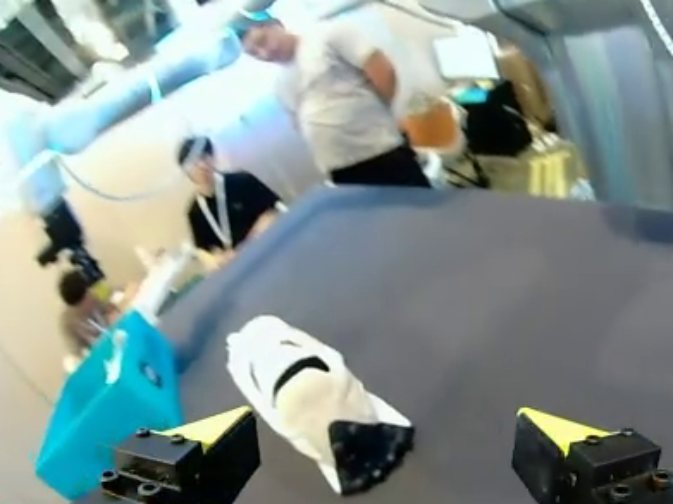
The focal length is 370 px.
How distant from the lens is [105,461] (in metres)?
0.439

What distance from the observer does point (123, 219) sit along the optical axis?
2134 millimetres

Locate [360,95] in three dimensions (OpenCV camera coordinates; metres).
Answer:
(0.072, -0.560, 1.216)

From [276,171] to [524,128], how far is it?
1.839 meters

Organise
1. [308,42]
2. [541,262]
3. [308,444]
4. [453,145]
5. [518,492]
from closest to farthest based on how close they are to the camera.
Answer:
[518,492], [308,444], [541,262], [308,42], [453,145]

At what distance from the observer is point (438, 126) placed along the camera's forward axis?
1883 mm

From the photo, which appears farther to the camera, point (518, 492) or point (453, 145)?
point (453, 145)

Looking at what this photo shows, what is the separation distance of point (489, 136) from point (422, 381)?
8.385ft

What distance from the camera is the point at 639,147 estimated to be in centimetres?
51.1

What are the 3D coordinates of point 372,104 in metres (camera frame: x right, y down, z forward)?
(0.118, -0.538, 1.242)

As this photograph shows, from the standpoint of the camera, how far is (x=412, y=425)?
0.296 m

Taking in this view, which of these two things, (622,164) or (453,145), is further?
(453,145)

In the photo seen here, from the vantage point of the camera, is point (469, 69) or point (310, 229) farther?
point (469, 69)

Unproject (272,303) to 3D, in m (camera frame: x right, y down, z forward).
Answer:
(-0.122, 0.096, 0.682)

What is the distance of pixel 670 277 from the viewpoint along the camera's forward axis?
0.243 meters

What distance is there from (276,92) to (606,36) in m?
1.222

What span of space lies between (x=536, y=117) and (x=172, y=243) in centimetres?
293.9

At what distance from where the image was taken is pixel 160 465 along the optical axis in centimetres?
6.5

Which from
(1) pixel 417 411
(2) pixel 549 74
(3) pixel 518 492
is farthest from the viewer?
(2) pixel 549 74

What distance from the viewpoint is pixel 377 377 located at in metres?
0.381

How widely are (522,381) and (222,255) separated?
1734 millimetres

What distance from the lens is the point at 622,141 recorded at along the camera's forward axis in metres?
0.528

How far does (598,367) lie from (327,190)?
983 mm
